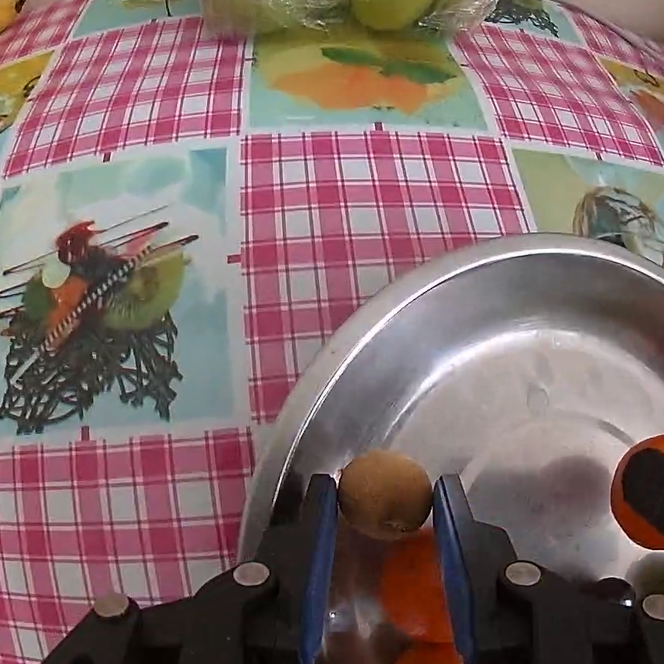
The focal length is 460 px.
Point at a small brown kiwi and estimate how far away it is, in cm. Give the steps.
Location: (384, 490)
Endpoints: (385, 450), (385, 539)
Apparent span = 539 - 450 = 89 px
True span ≈ 2.5 cm
Depth = focal length · true span / apparent span = 460 · 2.5 / 89 = 12.9 cm
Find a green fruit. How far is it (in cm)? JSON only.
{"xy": [388, 2], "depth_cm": 18.8}
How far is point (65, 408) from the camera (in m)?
0.14
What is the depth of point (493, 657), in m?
0.07
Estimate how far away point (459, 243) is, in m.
0.18
